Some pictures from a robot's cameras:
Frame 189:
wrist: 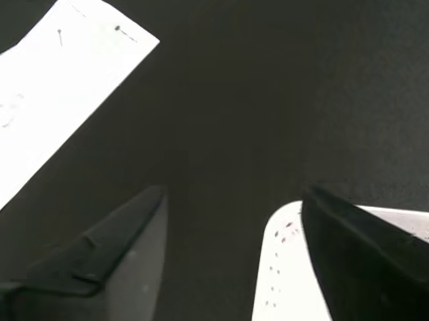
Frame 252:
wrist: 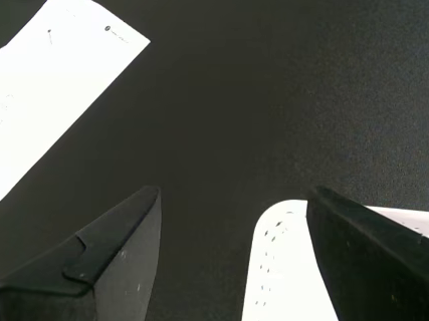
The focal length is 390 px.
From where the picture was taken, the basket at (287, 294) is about 12.2 in away.
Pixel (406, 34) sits 14.2 in from the camera.
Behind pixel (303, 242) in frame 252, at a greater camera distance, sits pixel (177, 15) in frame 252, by 5.6 in.
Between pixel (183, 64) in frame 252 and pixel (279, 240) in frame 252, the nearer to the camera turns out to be pixel (279, 240) in frame 252.
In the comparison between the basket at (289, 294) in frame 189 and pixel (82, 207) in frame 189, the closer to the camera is the basket at (289, 294) in frame 189.
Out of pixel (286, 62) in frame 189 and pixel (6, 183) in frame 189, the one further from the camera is pixel (6, 183) in frame 189.
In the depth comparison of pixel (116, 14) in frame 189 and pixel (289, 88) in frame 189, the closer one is pixel (289, 88) in frame 189.
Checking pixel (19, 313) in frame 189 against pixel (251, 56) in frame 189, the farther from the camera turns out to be pixel (251, 56) in frame 189.
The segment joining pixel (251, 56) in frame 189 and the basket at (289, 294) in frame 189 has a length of 9.3 in.
